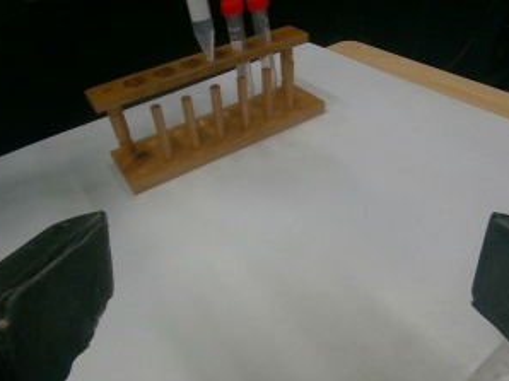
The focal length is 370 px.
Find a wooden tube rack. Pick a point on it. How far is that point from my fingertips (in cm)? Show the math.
Where the fingertips would meet: pixel (283, 226), depth ≈ 11.2 cm
Wooden tube rack: pixel (152, 158), depth ≈ 37.6 cm
Ahead = object depth − fingertip depth = 37.6 − 11.2 = 26.4 cm
Right of the fingertips ≈ -11.1 cm
Down from the fingertips ≈ -5.4 cm
Straight-line distance = √(ahead² + right² + down²) = √(26.4² + (-11.1)² + (-5.4)²) = 29.1 cm
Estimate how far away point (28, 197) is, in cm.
36.8
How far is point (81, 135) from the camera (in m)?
0.448
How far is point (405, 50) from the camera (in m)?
1.429
